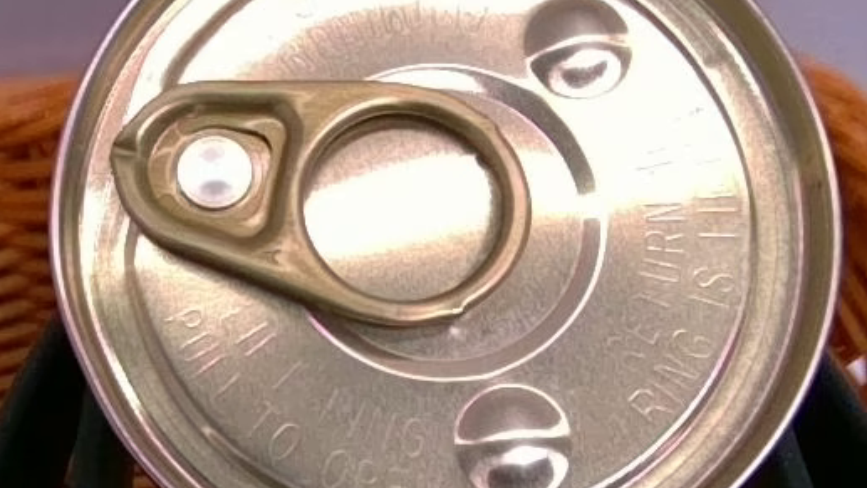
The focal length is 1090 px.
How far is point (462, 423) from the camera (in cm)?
9.6
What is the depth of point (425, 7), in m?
0.105
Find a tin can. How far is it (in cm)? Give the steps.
Position in the image: (445, 230)
Opposite edges: (52, 232), (841, 232)
Apparent size = 841 - 52 = 789 px
Actual size ≈ 7.2 cm
Depth = focal length × actual size / apparent size = 1090 × 7.2 / 789 = 9.9 cm
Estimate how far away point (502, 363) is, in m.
0.098
